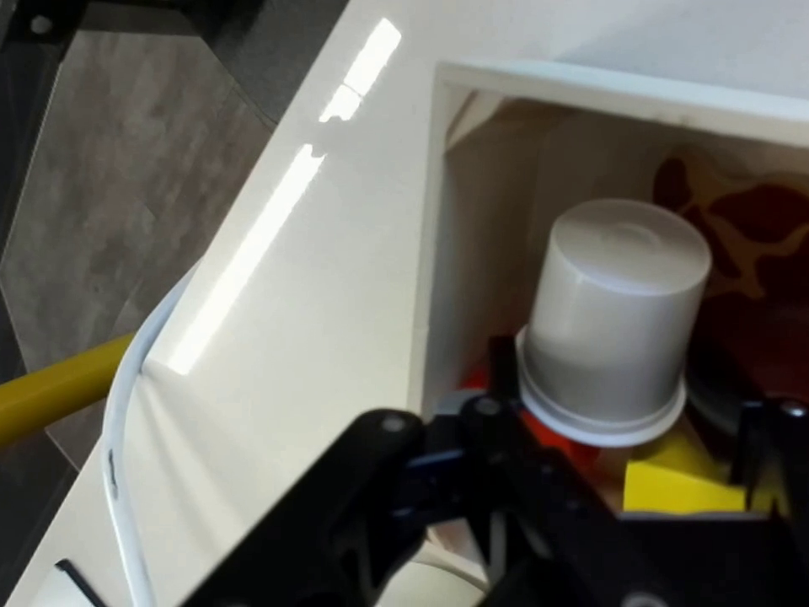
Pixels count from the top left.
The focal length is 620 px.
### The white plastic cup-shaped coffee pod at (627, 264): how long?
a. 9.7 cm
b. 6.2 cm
b. 6.2 cm

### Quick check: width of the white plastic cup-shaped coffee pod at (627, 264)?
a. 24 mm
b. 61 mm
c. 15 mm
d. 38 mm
d. 38 mm

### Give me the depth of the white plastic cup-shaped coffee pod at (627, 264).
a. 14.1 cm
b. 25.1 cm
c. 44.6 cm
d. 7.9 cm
a. 14.1 cm

